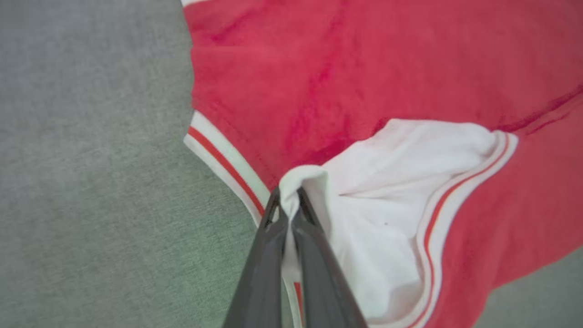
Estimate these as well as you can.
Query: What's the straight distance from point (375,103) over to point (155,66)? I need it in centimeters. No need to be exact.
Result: Measured point to point, point (375,103) and point (155,66) are 14cm apart.
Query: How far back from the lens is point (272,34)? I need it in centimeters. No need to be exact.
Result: In this image, the depth of point (272,34) is roughly 15cm.
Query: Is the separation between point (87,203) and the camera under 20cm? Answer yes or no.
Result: Yes
